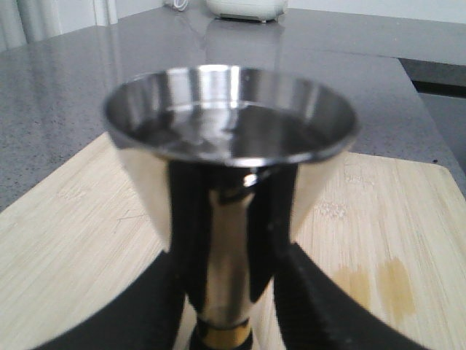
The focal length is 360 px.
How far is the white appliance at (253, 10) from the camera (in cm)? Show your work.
Physical size ≈ 19.6 cm
Edge pixels: (211, 10), (286, 10)
Size in pixels = 286 − 211 = 75 px
Depth = focal length × physical size / size in pixels = 360 × 19.6 / 75 = 94.1 cm
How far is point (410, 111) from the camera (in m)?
0.437
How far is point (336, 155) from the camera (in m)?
0.062
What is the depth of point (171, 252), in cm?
7.8
